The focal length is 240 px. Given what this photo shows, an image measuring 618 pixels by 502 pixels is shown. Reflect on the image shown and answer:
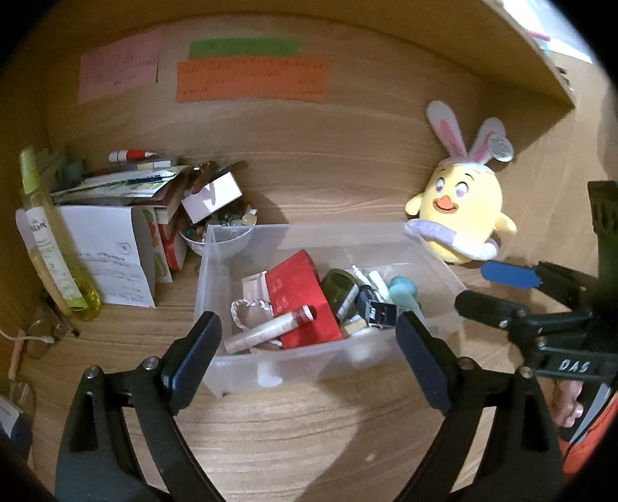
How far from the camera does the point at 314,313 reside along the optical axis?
209mm

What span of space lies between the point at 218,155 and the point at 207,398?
0.999 feet

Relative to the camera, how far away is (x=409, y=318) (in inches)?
3.97

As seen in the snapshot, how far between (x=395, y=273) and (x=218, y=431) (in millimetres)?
302

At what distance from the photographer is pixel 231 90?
10.04 inches

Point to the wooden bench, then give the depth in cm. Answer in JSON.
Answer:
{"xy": [309, 444], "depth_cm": 14.9}

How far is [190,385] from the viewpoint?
2.70 inches

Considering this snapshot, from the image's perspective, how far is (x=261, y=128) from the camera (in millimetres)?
300

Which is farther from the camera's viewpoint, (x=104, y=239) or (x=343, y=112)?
(x=343, y=112)

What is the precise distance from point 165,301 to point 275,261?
15.0 cm

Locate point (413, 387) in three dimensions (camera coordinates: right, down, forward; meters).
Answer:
(0.106, 0.139, 0.197)

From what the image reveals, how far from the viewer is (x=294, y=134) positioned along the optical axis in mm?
315

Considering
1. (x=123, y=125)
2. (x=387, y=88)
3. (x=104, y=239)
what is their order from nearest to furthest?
(x=104, y=239)
(x=123, y=125)
(x=387, y=88)

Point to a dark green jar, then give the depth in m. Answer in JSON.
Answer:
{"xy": [340, 288], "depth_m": 0.236}

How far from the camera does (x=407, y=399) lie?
7.29 inches

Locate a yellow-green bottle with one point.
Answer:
(50, 247)

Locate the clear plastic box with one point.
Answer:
(294,367)

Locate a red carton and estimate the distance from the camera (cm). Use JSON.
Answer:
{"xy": [305, 301], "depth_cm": 22.1}

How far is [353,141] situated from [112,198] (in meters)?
0.34

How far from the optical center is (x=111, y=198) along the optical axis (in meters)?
0.17

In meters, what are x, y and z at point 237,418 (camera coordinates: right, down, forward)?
(-0.061, 0.144, 0.161)

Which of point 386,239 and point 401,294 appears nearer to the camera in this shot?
point 401,294
